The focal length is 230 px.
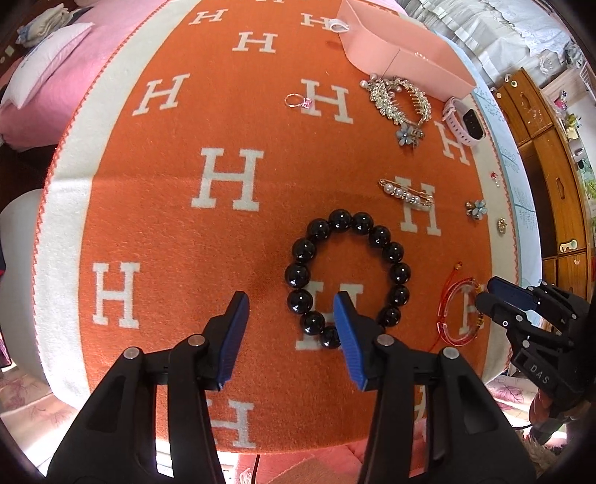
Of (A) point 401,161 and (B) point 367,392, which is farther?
(A) point 401,161

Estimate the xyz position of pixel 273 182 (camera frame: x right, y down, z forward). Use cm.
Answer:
(-1.3, -3.6, 15.4)

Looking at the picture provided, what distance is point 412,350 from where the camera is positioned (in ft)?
0.224

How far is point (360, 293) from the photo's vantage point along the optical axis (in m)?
0.148

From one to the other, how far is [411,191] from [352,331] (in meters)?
0.136

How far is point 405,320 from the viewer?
0.149 metres

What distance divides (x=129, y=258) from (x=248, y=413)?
0.135 metres

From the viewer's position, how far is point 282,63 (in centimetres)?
18.1

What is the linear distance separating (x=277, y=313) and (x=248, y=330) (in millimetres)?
22

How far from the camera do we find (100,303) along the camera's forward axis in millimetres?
117

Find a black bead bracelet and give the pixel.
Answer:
[346, 276]

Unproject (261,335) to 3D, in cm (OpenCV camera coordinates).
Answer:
(-1.9, 6.3, 13.3)

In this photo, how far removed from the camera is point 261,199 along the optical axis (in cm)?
15.1

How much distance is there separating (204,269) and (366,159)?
0.475ft

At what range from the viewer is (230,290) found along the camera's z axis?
0.136m

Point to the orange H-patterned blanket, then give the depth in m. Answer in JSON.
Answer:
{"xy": [168, 209], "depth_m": 0.139}

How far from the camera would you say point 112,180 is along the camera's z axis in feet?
0.445

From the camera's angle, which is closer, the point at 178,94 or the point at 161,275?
the point at 161,275

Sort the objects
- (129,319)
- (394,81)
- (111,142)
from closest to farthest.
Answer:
(129,319) → (111,142) → (394,81)
